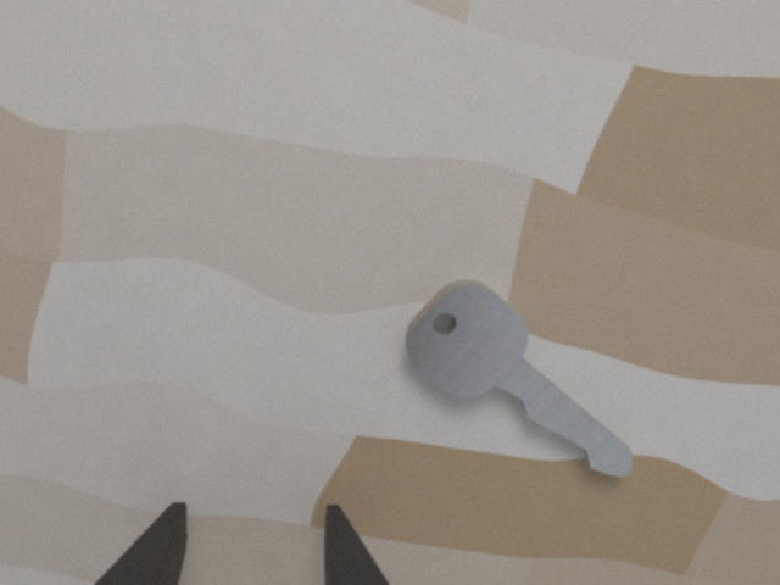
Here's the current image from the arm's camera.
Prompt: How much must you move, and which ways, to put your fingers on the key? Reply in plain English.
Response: Roughly 4.4 cm to the right, 3.4 cm up and 0.3 cm back.

